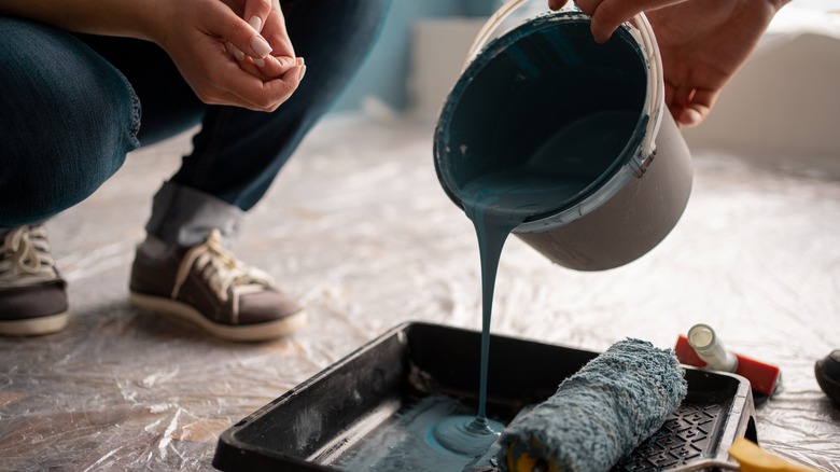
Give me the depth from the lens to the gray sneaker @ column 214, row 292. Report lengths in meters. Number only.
1.440
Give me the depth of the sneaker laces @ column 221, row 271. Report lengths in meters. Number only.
1.454
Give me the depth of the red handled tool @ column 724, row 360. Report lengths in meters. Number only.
1.255
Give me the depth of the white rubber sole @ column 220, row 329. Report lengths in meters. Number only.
1.433
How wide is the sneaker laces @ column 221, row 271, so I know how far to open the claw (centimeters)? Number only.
6.6
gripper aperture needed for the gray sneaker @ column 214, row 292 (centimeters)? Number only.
10.6
